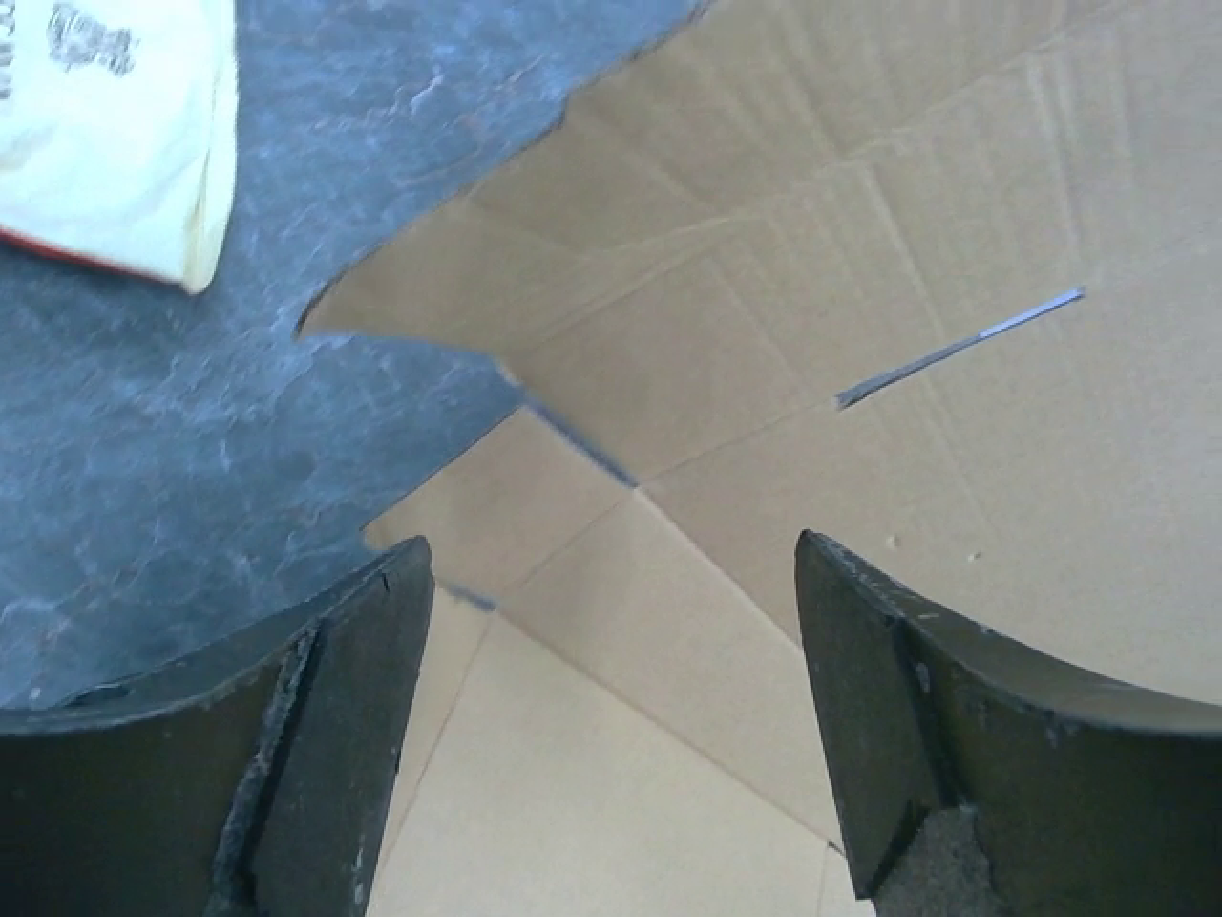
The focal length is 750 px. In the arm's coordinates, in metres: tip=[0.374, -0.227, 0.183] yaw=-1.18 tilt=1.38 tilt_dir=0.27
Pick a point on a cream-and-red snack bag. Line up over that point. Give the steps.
Cream-and-red snack bag: at (117, 86)
Going straight down, the gripper lands at: (362, 690)
Gap right in the picture: about -0.131 m
Gap up in the picture: about 0.192 m
Picture right, in the arm's axes = (cos(yaw), sin(yaw)) = (cos(-1.18), sin(-1.18)) = (0.381, -0.925)
Picture up, in the arm's axes = (-sin(yaw), cos(yaw)) = (0.925, 0.381)
Move = gap right * picture right + gap up * picture up = -0.131 * (0.381, -0.925) + 0.192 * (0.925, 0.381) = (0.128, 0.194) m
Goal = tip + move = (0.374, -0.227) + (0.128, 0.194) = (0.502, -0.033) m
Length of the move = sqrt(0.128^2 + 0.194^2) = 0.232 m
Lined up before the move (within 0.02 m)? 0.232 >= 0.02, so no
